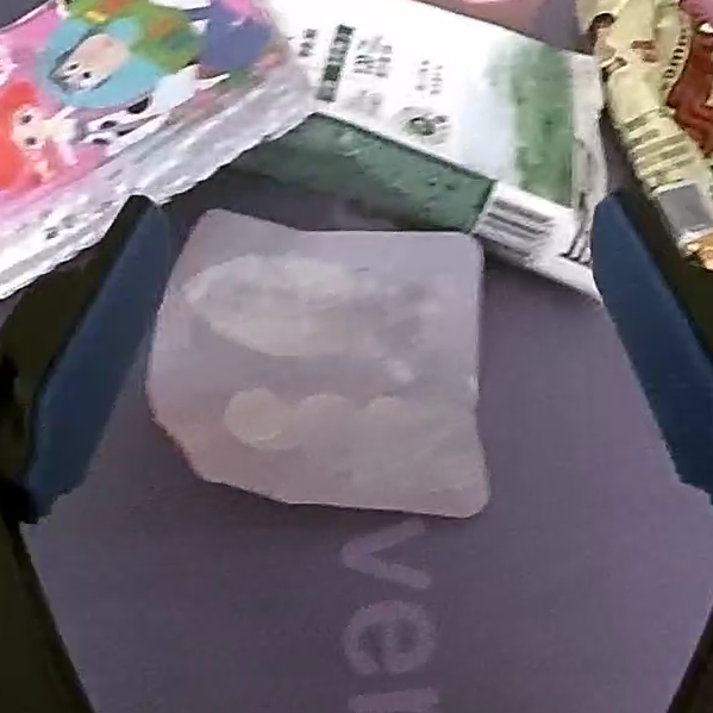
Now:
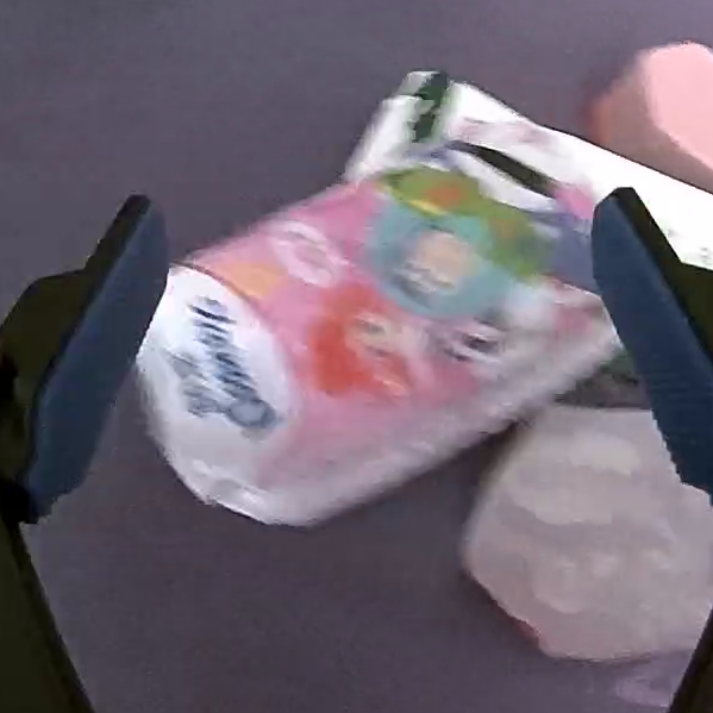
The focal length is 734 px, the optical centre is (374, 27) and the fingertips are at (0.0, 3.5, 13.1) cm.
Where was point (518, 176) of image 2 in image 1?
out of view
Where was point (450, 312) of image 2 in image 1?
[95, 101]
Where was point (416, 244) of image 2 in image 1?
[75, 47]
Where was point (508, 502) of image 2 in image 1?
[204, 326]
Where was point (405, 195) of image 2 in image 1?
[77, 9]
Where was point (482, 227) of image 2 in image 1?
[134, 26]
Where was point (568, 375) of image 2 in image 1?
[196, 151]
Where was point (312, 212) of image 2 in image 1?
[2, 32]
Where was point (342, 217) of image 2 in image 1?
[24, 32]
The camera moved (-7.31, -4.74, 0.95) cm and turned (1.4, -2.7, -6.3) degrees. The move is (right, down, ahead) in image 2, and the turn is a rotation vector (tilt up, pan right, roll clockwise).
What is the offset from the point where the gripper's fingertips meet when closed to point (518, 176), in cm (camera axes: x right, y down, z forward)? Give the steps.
In image 1: out of view, so can't triangulate
Estimated depth ≈ 17.2 cm
Right of the camera ≈ 3.5 cm
Down from the camera ≈ 3.6 cm
From the fingertips = (right, down, depth) - fingertips = (3.5, 3.6, 17.2) - (0.0, 3.5, 13.1) = (3.5, 0.1, 4.1) cm
If I closed now, would that point be between the fingertips? no
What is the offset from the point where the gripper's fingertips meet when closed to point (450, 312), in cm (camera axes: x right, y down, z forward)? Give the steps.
In image 1: (95, 101)
Lens distortion: large, but it has little effect on this depth
Corrected for the turn = (95, 101) rotated by (-1.4, 2.7, 6.3) degrees = (126, 89)
Shift in x = 126 - 450 = -324 px
Pixels from centre = 126 - 374 = -248 px
Depth = (focal length * move right - pixels from centre * move ahead) / shift = (734 * (-7.31) - (-248) * 0.95) / (-324) = (-5365.54 - (-235.6)) / (-324) = -5129.94 / (-324) = 15.8 cm
Right of the camera ≈ 1.7 cm
Down from the camera ≈ 6.5 cm
From the fingertips = (right, down, depth) - fingertips = (1.7, 6.5, 15.8) - (0.0, 3.5, 13.1) = (1.7, 3.0, 2.7) cm
If I closed now, would that point be between the fingertips? no
